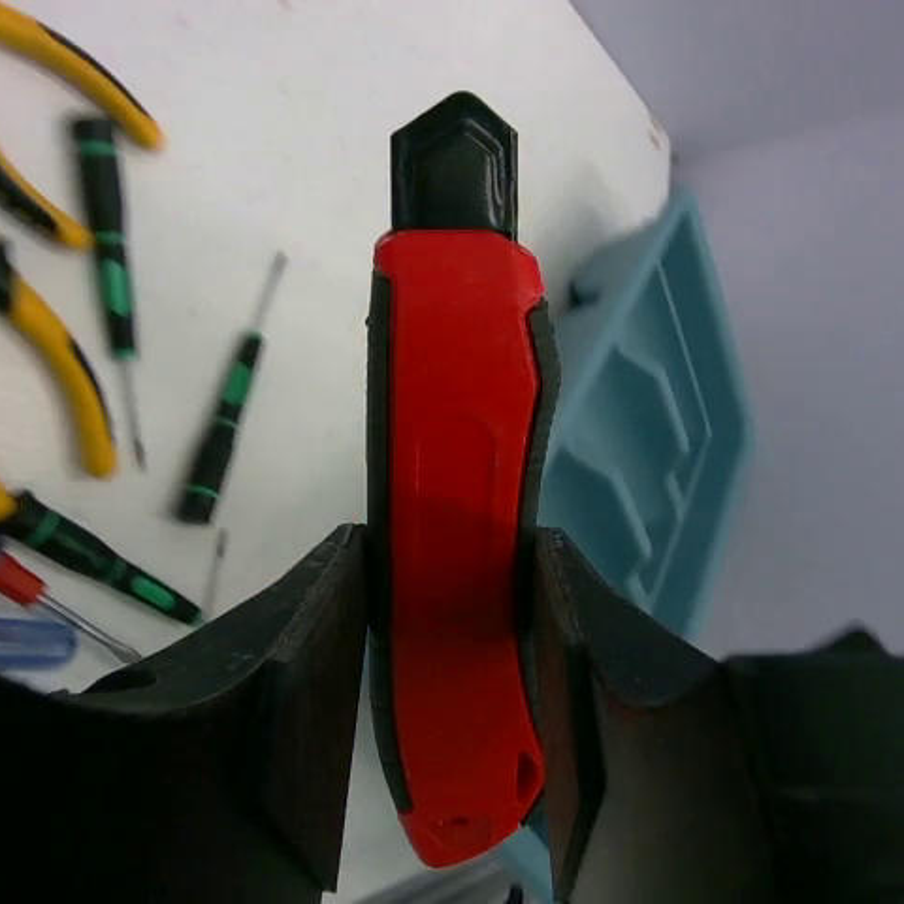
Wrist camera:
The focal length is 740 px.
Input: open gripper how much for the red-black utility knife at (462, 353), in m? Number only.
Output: 0.029
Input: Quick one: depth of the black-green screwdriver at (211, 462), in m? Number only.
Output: 0.336
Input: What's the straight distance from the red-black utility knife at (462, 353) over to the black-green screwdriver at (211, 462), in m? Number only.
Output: 0.248
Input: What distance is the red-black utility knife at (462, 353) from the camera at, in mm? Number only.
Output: 120
